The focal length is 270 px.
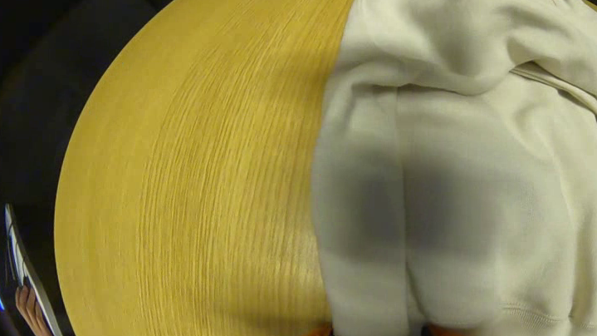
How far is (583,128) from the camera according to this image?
0.11 metres

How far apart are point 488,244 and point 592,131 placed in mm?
142

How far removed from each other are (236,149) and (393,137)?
0.11 m

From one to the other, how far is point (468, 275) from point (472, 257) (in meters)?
0.01

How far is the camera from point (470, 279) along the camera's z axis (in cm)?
10.7

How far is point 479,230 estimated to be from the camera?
0.12 meters

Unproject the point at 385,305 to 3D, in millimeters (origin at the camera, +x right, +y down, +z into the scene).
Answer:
(43, 83, 118)

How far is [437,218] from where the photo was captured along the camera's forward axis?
127mm

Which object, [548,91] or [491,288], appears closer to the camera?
[491,288]

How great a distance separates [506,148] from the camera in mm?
122

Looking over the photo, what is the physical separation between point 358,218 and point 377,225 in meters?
0.01

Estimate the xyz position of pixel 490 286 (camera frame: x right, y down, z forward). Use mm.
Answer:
(100, 70, 100)

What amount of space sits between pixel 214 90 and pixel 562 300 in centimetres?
31.9

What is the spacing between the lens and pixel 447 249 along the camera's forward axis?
0.12m

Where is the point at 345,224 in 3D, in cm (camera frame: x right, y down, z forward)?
(2.6, 3.5, 14.1)

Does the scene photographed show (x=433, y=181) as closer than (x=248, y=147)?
Yes

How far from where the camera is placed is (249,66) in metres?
0.21

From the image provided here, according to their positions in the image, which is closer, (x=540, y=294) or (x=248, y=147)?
(x=540, y=294)

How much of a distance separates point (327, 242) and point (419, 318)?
73mm

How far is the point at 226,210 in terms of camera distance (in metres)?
0.19

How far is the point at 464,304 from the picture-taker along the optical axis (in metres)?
0.10
